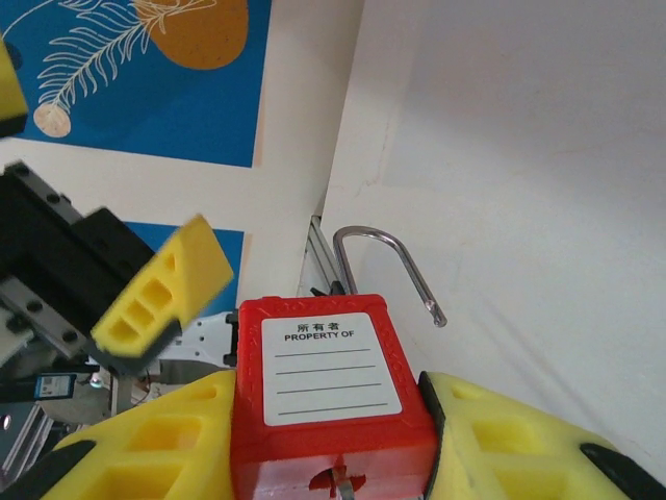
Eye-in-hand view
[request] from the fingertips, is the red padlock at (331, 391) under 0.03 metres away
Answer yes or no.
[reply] Yes.
